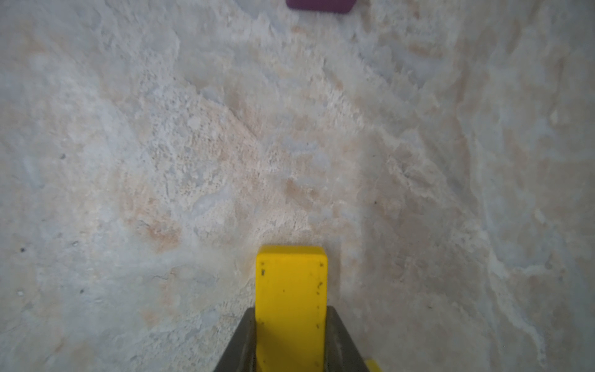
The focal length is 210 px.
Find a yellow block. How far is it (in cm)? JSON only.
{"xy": [292, 269], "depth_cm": 8.1}
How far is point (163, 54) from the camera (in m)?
0.089
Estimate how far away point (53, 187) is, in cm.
8.5
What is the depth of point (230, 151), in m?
0.096
